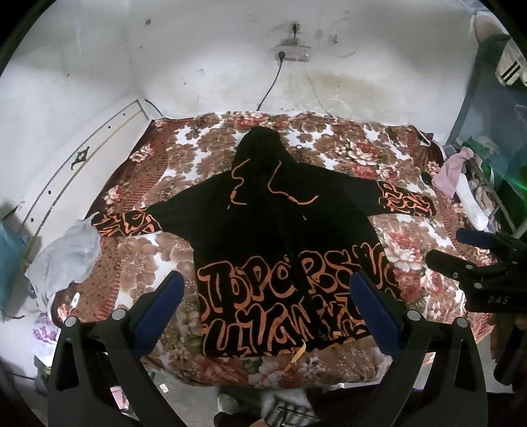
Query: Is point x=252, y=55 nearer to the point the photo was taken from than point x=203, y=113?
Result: Yep.
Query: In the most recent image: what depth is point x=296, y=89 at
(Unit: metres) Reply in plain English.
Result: Estimated at 0.981 meters.
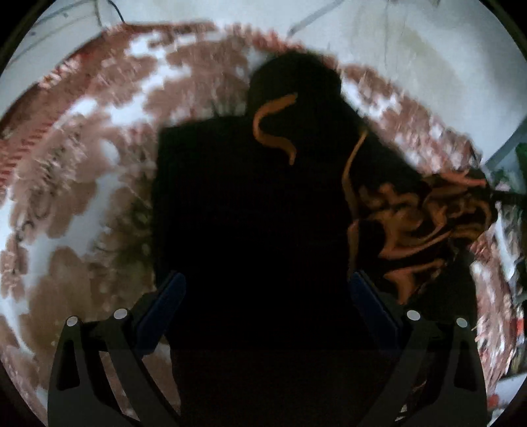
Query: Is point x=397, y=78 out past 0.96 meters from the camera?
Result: Nope.
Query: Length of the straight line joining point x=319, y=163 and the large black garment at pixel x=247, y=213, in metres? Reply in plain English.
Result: Best guess: 0.123 meters.
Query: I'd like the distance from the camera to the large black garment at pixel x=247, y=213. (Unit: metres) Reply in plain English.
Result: Maybe 0.188 meters.
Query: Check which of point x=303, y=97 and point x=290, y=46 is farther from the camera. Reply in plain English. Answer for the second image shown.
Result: Farther: point x=290, y=46
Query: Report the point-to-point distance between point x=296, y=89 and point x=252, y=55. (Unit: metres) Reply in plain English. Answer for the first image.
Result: Straight line: 0.324 meters.
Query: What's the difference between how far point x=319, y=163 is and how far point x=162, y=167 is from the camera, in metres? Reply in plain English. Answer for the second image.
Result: Roughly 0.062 meters.
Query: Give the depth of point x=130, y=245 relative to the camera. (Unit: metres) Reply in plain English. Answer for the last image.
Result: Depth: 0.158 meters.
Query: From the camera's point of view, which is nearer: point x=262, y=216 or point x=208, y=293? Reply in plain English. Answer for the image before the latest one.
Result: It's point x=208, y=293.
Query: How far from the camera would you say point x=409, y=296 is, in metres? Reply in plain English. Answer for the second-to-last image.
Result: Approximately 0.492 meters.
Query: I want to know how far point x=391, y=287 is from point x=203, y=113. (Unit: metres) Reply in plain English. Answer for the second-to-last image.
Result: Close to 1.336 meters.
